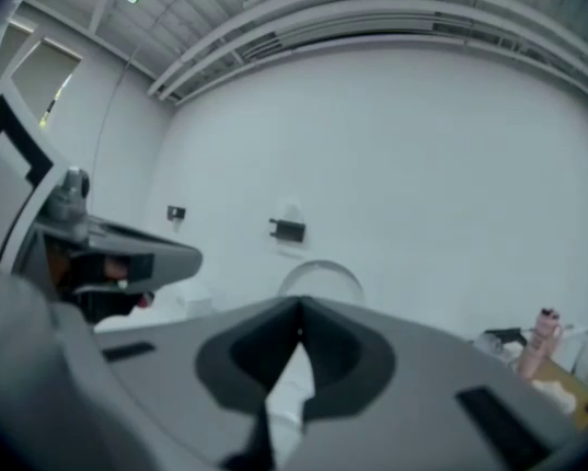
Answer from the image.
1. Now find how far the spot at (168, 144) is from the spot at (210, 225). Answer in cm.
about 161.6 cm
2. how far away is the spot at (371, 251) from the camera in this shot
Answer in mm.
about 701 mm
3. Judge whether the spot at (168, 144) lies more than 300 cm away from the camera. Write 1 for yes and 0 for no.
0
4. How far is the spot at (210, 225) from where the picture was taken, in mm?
about 1136 mm
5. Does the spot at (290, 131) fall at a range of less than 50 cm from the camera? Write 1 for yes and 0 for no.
0
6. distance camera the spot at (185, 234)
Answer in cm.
about 127.5 cm
